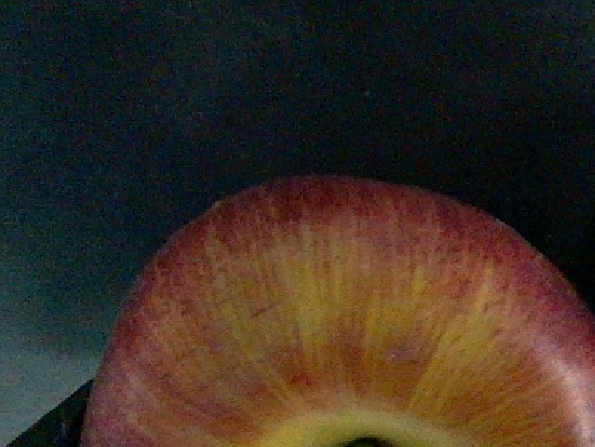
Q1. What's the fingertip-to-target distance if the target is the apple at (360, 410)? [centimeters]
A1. 3.4 cm

